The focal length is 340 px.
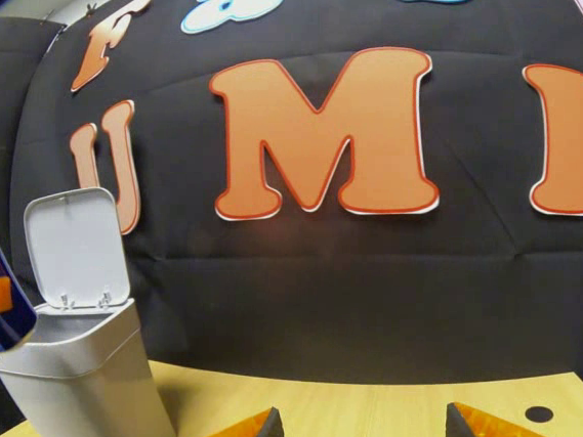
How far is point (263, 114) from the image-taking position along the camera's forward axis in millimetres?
508

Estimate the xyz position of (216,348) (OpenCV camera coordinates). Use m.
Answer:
(-0.162, 0.289, 0.603)

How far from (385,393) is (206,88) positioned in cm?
70.4

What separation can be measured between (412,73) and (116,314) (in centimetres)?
55.8

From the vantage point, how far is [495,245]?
0.422 m

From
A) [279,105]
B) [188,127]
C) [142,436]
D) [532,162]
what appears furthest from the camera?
[188,127]

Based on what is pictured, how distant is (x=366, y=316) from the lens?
1.641ft

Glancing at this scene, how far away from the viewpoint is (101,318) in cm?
43.2

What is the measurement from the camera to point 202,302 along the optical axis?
59.1 cm

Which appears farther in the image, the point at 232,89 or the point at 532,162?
the point at 232,89

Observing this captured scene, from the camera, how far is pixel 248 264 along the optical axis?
54.7 centimetres

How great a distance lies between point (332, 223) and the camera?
1.619ft

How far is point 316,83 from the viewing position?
0.482m

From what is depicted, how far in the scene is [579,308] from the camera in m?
0.379

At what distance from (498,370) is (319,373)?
342mm

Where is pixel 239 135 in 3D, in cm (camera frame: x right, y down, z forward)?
(-8.9, -15.7, 52.3)

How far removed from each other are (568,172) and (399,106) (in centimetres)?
29.0

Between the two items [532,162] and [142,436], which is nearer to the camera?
[142,436]

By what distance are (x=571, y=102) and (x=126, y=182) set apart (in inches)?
31.75

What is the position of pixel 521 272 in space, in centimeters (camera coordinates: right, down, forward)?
(35.6, 8.5, 41.3)

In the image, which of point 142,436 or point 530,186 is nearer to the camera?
point 142,436

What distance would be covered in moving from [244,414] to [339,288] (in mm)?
306

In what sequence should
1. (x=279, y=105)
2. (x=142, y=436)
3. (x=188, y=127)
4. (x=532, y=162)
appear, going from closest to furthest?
(x=142, y=436), (x=532, y=162), (x=279, y=105), (x=188, y=127)
